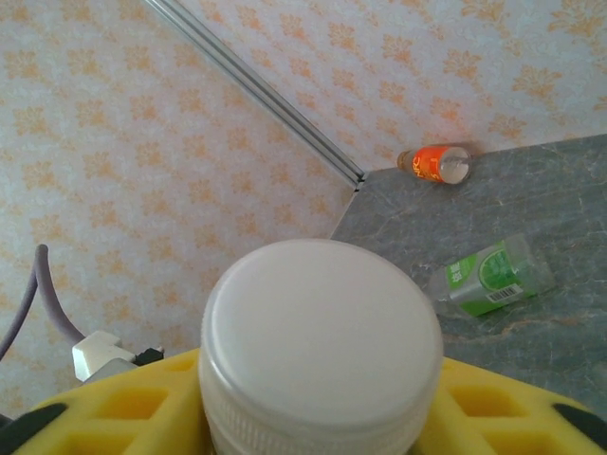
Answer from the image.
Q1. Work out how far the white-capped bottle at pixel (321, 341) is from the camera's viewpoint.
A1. 0.058 m

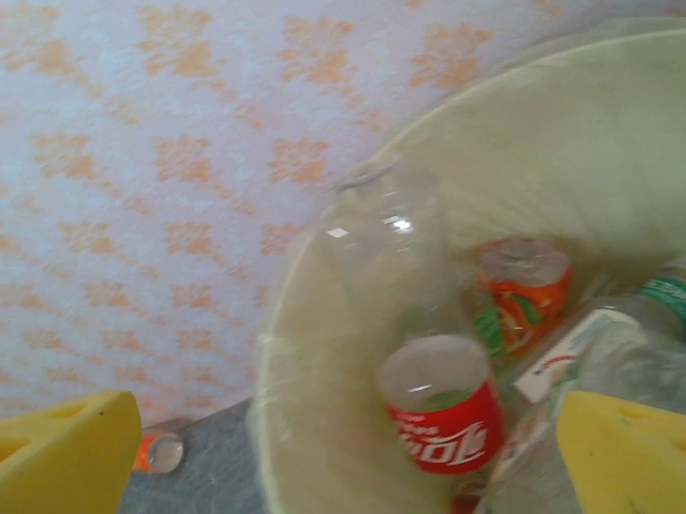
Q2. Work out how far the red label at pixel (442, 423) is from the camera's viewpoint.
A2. 0.206 m

